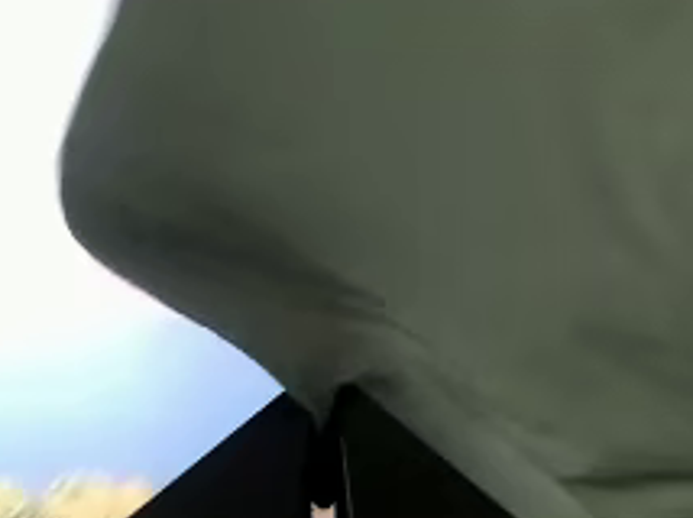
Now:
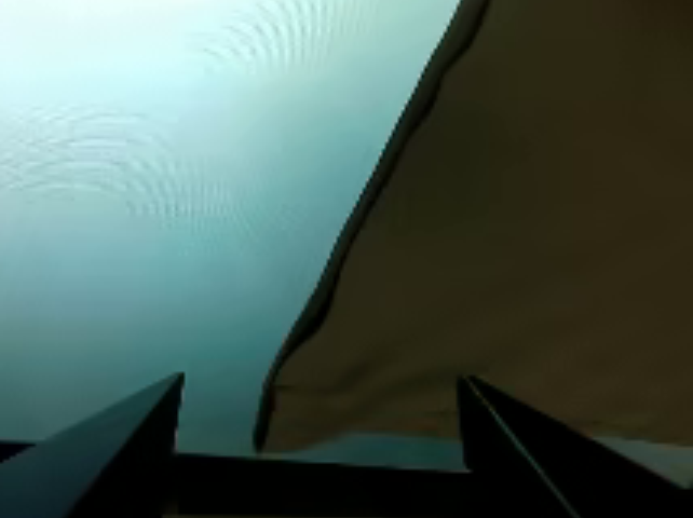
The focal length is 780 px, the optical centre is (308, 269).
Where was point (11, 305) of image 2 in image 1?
out of view
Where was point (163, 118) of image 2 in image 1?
out of view
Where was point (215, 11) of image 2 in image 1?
out of view
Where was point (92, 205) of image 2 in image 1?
out of view
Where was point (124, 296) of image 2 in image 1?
out of view
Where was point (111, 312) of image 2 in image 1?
out of view
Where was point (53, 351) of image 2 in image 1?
out of view
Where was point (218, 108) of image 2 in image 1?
out of view
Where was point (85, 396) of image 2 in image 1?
out of view
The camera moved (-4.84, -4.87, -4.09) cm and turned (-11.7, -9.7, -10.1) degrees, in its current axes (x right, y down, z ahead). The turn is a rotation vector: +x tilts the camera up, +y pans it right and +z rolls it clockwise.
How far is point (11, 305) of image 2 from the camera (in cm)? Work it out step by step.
In image 1: out of view, so can't triangulate
Depth ≈ 24.8 cm
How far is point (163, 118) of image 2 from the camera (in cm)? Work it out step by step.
In image 1: out of view, so can't triangulate
Depth ≈ 23.5 cm
